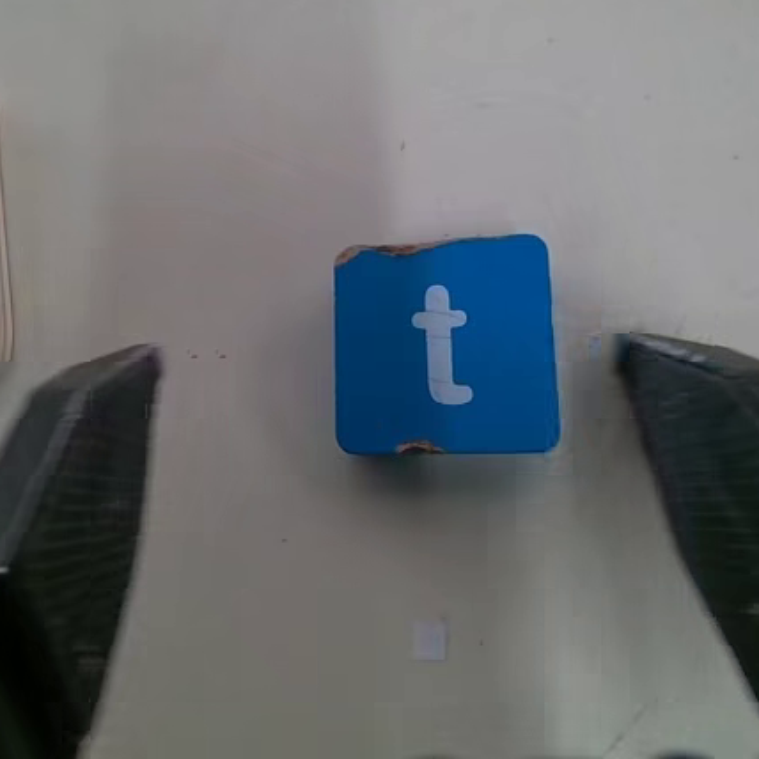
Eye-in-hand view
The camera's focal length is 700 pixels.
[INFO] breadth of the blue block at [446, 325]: 0.030m
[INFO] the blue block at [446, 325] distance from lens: 0.100m
